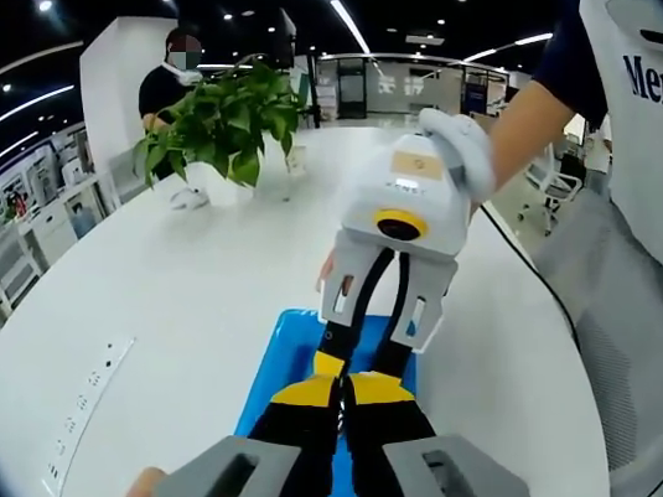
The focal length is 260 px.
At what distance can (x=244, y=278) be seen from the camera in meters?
0.364

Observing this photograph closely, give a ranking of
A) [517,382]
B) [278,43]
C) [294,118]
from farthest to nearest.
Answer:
[278,43] > [294,118] > [517,382]

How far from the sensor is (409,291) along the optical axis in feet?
0.536

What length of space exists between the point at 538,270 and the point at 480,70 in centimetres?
656.3

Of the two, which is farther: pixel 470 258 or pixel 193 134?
pixel 193 134

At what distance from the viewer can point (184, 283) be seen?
361mm

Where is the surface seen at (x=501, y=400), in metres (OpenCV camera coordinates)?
(0.163, 0.146, 0.180)

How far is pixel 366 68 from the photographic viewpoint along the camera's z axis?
5.140 metres

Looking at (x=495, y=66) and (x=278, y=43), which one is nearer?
(x=278, y=43)

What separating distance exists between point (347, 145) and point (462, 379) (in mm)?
1034

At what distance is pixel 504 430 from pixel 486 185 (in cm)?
21.4

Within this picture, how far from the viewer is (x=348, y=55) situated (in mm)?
5036

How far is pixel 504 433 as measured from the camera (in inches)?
5.93

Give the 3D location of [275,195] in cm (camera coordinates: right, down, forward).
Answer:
(-13.7, -13.1, 62.4)

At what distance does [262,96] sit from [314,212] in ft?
0.899

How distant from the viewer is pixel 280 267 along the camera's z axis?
0.382 m

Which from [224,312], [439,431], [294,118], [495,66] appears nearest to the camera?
[439,431]

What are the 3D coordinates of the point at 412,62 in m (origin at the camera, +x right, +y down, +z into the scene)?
(1.840, -4.385, 4.780)

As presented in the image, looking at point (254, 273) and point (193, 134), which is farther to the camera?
point (193, 134)

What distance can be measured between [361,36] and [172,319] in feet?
20.162

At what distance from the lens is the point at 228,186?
0.638m

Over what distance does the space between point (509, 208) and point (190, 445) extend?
9.197 feet

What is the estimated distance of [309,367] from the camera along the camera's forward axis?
0.239 metres
